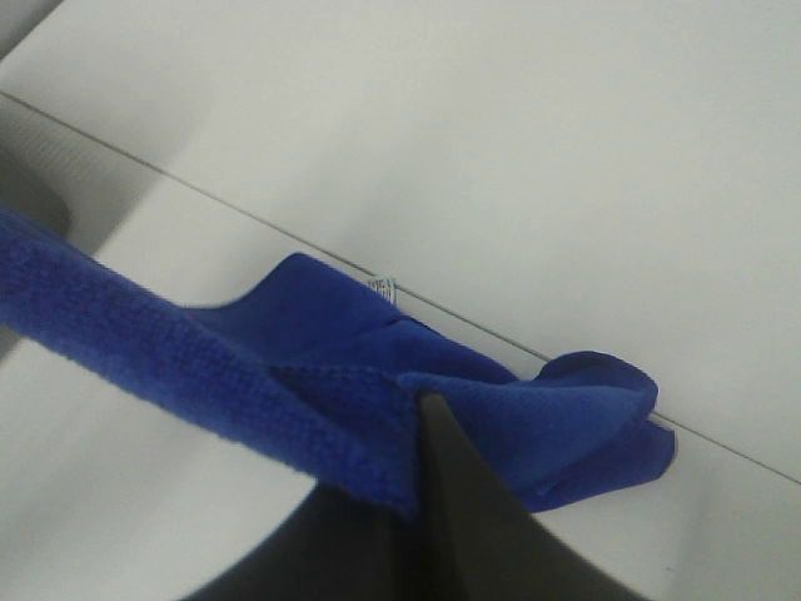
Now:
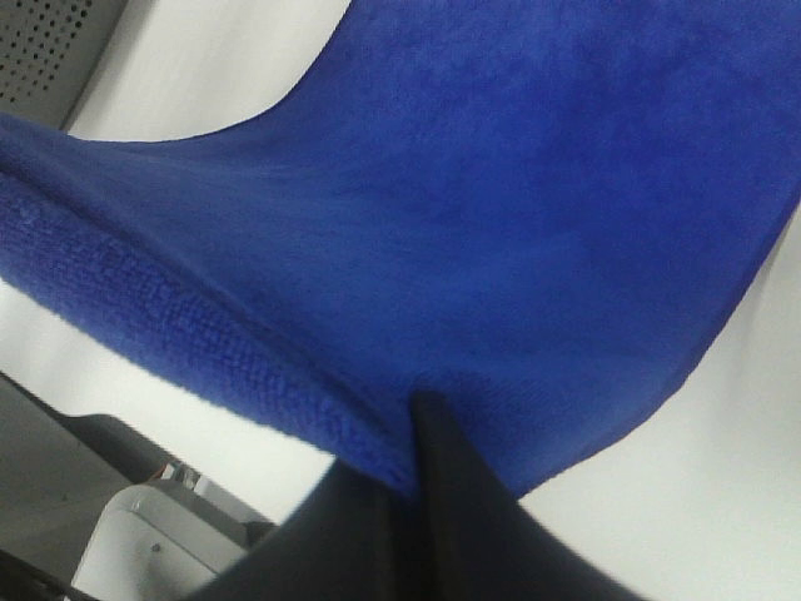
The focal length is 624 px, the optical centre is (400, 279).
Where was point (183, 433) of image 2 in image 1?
out of view
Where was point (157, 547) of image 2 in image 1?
out of view
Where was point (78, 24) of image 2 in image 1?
out of view
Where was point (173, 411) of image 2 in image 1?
out of view
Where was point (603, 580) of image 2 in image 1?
on the gripper
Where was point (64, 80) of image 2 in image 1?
out of view
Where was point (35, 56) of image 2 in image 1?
out of view
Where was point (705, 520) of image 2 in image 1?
out of view
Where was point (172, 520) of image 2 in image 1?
out of view
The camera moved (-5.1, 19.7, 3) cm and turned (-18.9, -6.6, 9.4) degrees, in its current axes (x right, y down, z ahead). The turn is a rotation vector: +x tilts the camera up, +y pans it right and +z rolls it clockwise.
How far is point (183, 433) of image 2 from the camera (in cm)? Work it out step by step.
Same point in image 1: out of view, so can't triangulate
Depth ≈ 48.4 cm
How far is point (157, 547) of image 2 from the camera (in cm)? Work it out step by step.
Same point in image 1: out of view, so can't triangulate
Depth ≈ 69.5 cm
